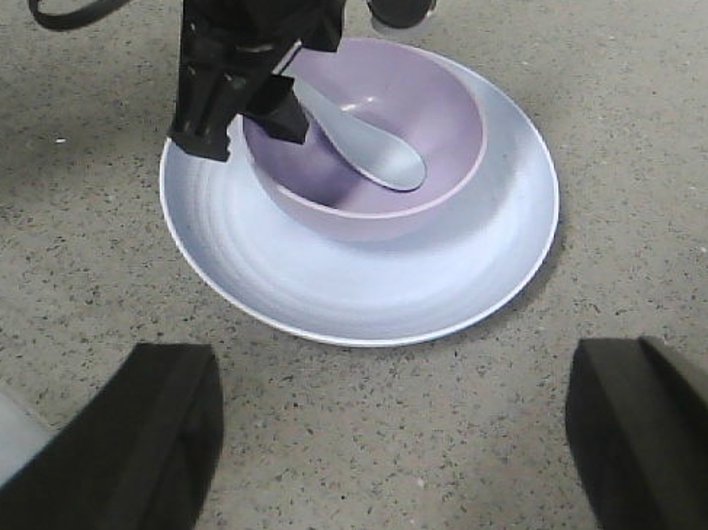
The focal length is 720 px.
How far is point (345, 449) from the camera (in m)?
0.336
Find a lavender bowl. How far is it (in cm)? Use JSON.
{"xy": [378, 79], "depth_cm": 44.7}
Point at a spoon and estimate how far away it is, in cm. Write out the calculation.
Location: (375, 151)
Edges: (311, 115), (423, 181)
Size in the image = sqrt((423 - 311)^2 + (181 - 115)^2) = 130 px
Physical size ≈ 7.6 cm
Distance = focal length * physical size / size in the image = 720 * 7.6 / 130 = 42.1 cm
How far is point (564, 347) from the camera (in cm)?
38.4
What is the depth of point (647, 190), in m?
0.466
